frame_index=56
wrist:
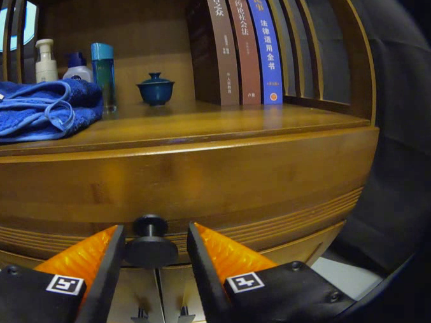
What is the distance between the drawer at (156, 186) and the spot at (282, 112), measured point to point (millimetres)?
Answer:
182
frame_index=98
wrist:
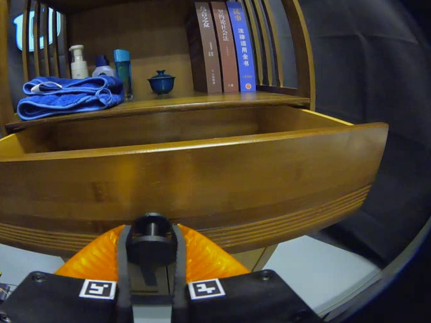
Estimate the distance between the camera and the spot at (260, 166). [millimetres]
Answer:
155
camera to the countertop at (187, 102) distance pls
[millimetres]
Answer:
286
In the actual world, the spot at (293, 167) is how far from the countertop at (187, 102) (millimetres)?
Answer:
189
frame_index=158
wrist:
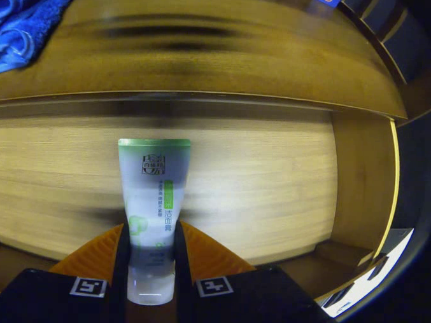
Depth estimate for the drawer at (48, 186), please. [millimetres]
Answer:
181
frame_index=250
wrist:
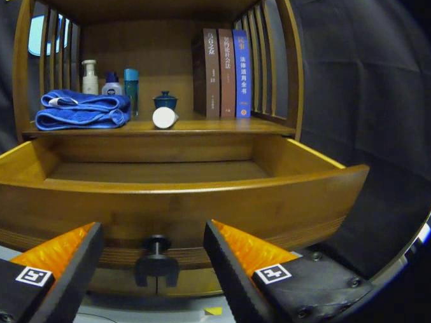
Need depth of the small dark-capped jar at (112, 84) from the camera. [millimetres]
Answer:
484
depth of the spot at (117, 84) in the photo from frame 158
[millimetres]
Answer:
96
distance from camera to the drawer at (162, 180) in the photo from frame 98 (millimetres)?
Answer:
139
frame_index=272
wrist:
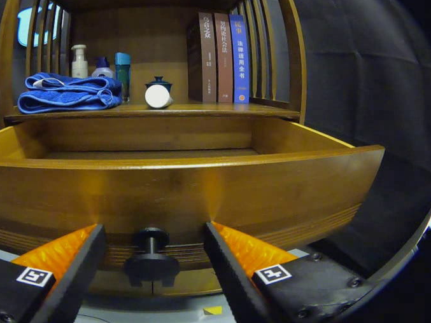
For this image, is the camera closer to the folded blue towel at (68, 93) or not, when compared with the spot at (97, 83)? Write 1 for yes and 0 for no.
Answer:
1
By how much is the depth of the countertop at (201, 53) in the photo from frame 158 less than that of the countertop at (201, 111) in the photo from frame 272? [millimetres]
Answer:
189
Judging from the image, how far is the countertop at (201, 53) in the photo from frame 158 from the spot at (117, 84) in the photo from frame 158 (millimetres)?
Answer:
54
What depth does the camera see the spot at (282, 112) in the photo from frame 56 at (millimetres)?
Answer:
240
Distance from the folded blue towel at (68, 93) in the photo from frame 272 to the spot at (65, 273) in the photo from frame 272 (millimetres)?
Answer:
319
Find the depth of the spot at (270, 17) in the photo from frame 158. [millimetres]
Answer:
128
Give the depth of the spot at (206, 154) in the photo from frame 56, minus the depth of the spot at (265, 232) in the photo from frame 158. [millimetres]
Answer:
-100
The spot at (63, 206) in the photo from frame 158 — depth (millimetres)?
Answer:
186
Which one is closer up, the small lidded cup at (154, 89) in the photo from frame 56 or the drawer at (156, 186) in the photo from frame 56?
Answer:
drawer
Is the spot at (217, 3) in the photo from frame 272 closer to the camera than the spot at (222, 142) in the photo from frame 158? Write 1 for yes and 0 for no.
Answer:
0
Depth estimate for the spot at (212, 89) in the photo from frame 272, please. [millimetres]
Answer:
464
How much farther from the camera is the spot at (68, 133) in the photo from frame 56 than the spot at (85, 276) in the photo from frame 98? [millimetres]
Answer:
73
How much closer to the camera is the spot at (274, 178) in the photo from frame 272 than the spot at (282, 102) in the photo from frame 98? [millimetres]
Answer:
151
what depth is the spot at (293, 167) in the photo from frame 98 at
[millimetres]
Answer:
164
